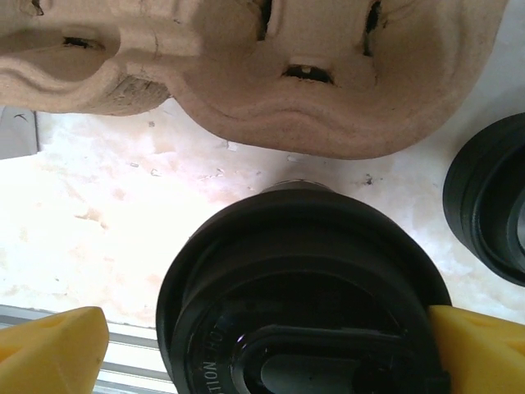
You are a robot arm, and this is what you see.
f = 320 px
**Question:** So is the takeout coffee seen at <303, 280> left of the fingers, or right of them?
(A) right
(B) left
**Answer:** (A)

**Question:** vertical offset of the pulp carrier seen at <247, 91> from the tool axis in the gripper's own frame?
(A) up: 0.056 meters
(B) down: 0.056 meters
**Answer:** (A)

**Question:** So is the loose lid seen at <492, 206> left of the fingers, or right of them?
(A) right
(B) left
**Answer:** (A)

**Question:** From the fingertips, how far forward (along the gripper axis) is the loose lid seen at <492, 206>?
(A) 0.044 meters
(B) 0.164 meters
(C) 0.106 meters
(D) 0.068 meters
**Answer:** (D)

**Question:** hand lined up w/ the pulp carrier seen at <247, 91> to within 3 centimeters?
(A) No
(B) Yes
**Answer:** (A)

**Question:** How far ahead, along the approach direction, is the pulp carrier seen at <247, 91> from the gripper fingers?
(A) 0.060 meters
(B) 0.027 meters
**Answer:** (A)

